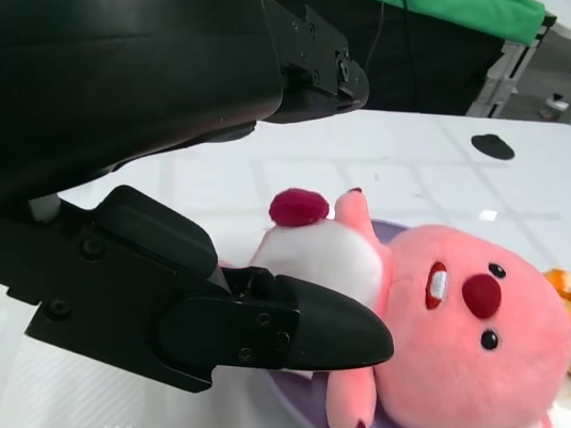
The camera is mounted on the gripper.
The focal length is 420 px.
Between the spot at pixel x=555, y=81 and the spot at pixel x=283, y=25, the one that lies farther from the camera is the spot at pixel x=555, y=81.
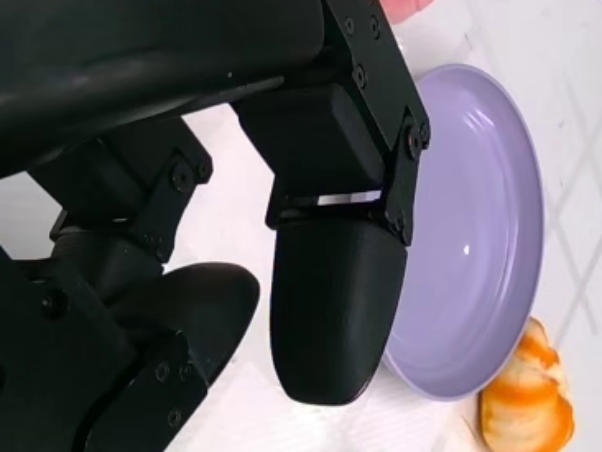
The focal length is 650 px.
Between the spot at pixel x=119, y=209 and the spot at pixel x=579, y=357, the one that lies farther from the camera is the spot at pixel x=579, y=357.
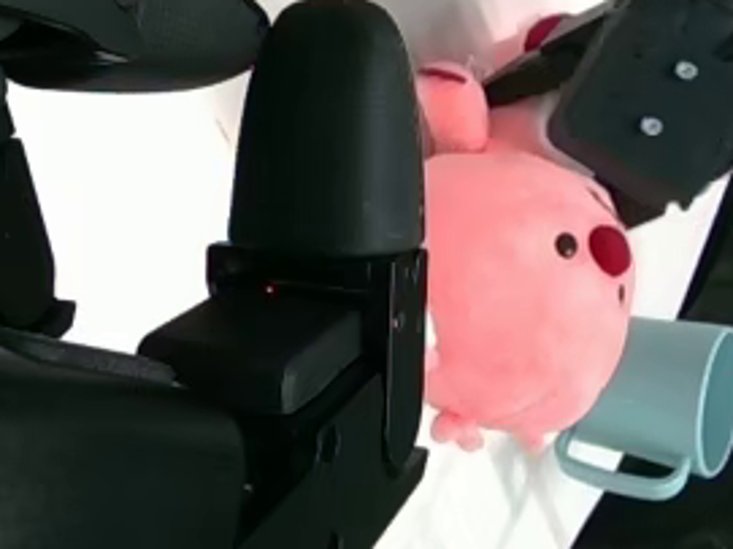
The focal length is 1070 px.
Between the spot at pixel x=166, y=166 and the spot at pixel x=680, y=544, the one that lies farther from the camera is the spot at pixel x=680, y=544.
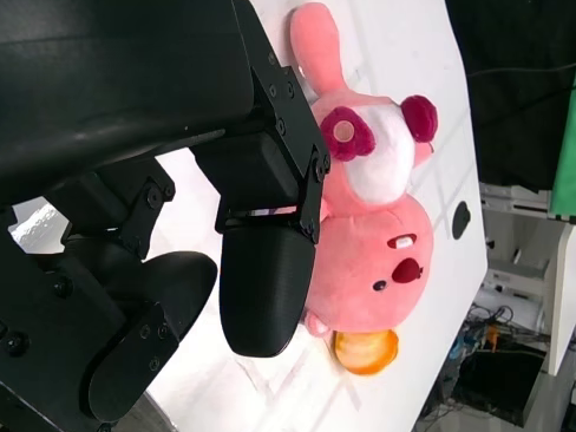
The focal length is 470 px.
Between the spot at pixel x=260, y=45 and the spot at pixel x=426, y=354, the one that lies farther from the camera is the spot at pixel x=426, y=354.
